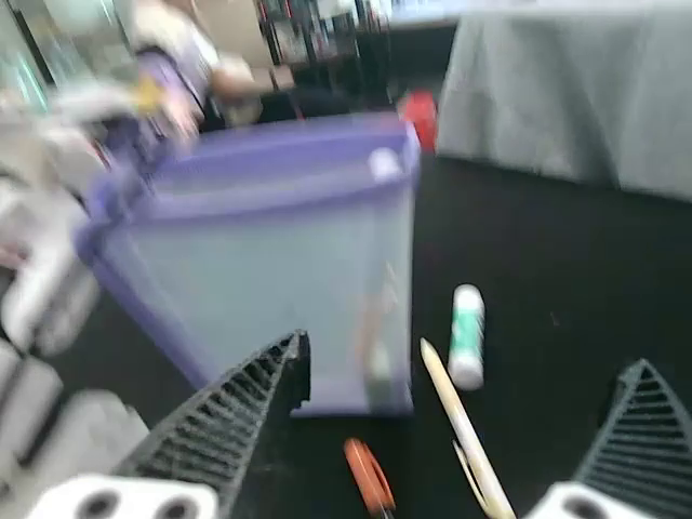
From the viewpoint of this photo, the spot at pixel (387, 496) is 27 centimeters away.
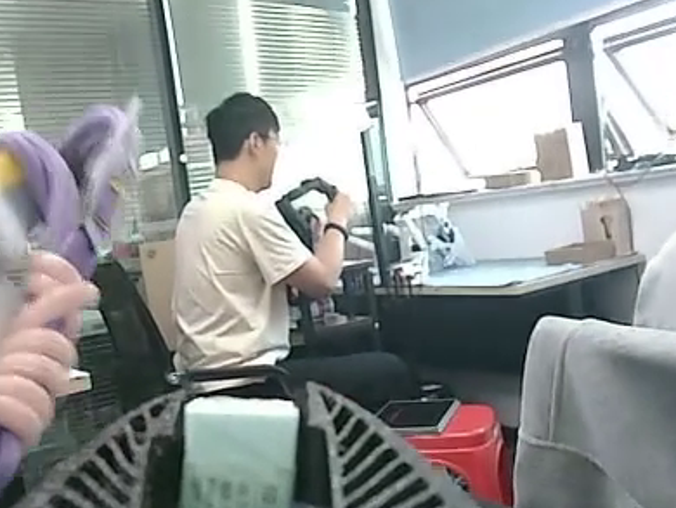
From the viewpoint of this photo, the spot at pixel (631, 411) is 54 centimeters away.
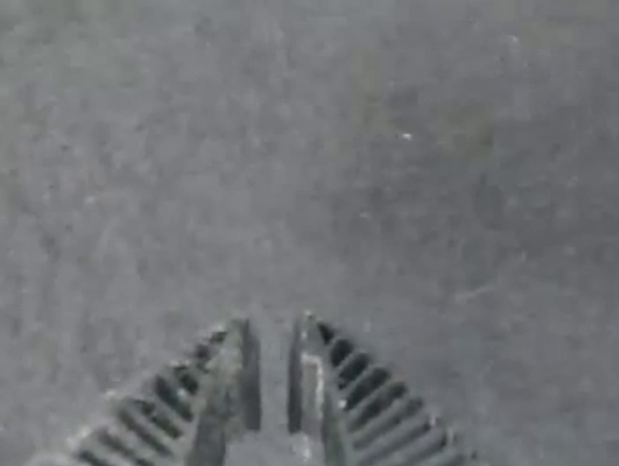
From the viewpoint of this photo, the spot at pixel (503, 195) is 16 centimeters away.
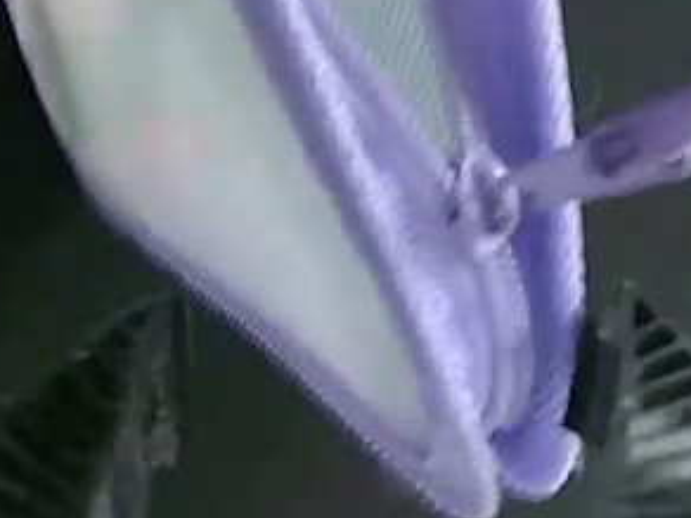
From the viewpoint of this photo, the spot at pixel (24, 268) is 31 centimeters away.
